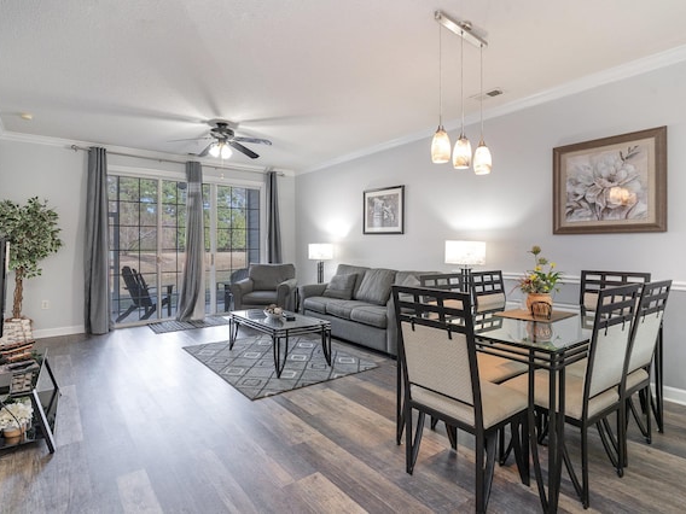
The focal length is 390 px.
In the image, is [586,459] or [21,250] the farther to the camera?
[21,250]

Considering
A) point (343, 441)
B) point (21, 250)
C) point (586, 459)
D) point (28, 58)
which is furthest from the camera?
point (21, 250)

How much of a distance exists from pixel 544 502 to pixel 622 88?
3284 millimetres

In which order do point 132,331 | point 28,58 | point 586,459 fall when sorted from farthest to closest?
point 132,331, point 28,58, point 586,459

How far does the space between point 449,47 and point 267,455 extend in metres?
3.06

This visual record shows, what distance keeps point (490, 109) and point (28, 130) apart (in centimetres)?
560

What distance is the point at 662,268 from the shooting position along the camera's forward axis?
3.15 meters

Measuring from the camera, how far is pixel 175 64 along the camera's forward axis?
305cm

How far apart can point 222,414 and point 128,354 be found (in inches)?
85.5

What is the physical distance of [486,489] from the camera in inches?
70.9

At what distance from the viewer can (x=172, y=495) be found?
1.91 m

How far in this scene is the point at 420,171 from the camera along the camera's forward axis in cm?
508

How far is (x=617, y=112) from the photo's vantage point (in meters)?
3.35

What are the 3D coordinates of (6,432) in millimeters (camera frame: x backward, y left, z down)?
(-2372, 2126, 1109)

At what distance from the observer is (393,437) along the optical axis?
252cm

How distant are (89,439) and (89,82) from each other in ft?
9.70

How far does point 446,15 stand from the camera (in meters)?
2.47

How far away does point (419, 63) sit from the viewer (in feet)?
10.2

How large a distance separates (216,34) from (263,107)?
1.41m

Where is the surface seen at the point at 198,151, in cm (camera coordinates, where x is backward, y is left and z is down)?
(-588, 223, -163)

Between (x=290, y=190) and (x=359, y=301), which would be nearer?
(x=359, y=301)

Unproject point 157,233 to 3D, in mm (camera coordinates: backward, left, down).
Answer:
(-6056, 2956, -376)

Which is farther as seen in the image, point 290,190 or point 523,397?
point 290,190
